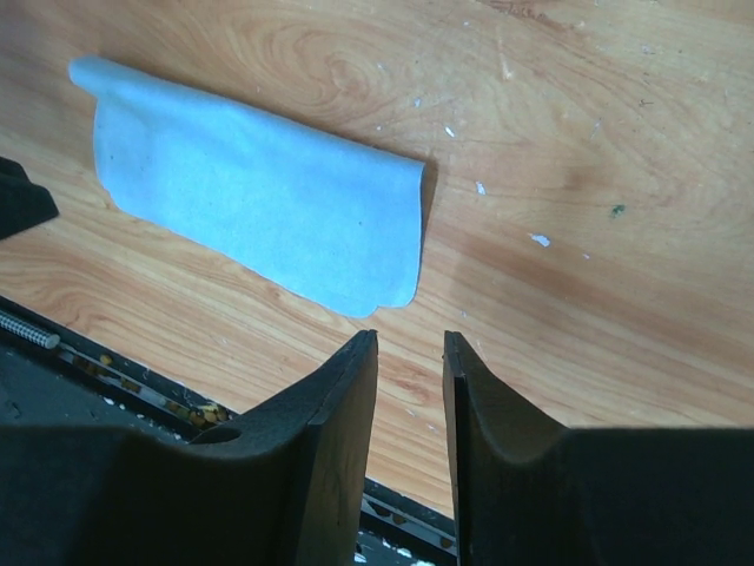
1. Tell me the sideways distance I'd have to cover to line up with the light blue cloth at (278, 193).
Maybe 5.1 cm to the left.
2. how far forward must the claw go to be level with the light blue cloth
6.7 cm or so.
